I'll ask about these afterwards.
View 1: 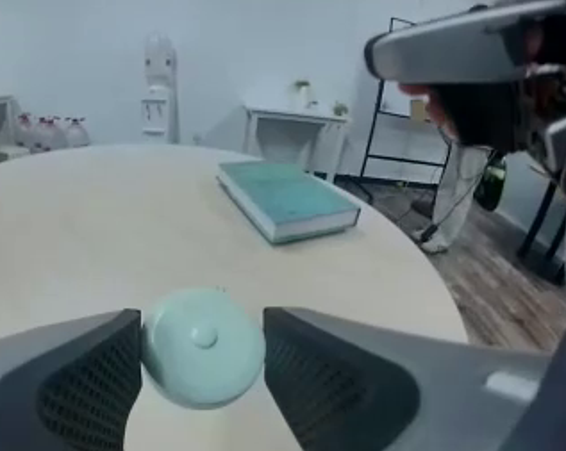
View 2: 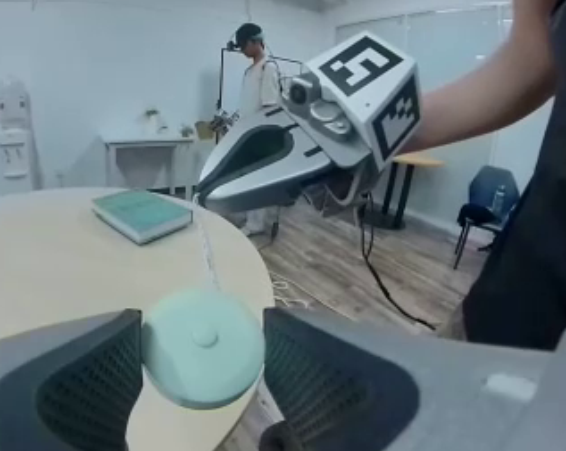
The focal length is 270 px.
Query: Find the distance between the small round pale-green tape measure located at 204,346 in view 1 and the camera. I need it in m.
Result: 0.09 m
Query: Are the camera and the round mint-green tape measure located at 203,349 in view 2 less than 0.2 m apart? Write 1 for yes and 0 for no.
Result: 1
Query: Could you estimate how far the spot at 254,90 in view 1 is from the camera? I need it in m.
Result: 2.44 m
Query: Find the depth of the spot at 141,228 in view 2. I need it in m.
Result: 0.55 m
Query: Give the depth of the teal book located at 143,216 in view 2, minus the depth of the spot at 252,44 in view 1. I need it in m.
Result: -1.62 m
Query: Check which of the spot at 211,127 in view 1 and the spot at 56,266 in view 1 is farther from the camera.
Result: the spot at 211,127 in view 1
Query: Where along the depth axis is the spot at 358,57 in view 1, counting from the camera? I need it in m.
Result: 2.50 m
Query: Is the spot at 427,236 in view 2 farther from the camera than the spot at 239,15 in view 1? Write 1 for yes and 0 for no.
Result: 1
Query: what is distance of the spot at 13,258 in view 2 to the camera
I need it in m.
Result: 0.39 m
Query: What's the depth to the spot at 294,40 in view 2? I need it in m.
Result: 3.43 m
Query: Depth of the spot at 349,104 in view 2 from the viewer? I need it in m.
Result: 0.19 m
